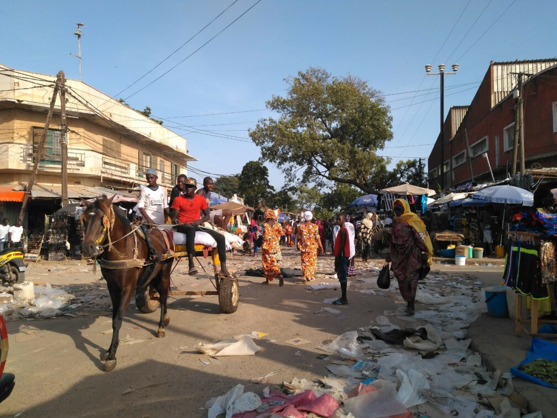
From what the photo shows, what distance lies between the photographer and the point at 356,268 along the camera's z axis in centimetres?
1404

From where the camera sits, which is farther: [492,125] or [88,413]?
[492,125]

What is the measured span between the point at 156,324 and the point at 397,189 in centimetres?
1262

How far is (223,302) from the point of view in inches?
275

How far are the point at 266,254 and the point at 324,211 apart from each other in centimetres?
3373

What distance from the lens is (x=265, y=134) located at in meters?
27.4

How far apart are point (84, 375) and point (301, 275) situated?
8567mm

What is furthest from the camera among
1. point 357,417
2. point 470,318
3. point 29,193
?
point 29,193

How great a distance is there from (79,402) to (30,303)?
577 cm

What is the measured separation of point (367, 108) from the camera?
84.2 ft

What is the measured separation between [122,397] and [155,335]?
2.18 metres

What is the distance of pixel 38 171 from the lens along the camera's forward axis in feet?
71.0

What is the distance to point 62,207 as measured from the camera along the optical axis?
729 inches

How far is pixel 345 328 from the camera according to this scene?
6217mm

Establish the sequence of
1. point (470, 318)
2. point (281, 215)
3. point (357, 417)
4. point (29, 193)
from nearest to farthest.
point (357, 417), point (470, 318), point (29, 193), point (281, 215)

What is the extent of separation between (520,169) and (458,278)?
26.3ft

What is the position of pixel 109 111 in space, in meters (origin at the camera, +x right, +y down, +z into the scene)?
(-10.90, -6.29, 24.37)

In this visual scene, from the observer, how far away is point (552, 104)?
16.8 meters

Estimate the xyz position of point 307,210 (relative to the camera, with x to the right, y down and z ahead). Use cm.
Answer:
(90, 3, 1161)

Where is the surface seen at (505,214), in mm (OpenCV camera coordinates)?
(9211, 223, 15297)

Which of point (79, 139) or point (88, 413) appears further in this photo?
point (79, 139)

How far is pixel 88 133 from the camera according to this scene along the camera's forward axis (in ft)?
76.1

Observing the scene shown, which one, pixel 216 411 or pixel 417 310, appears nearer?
pixel 216 411
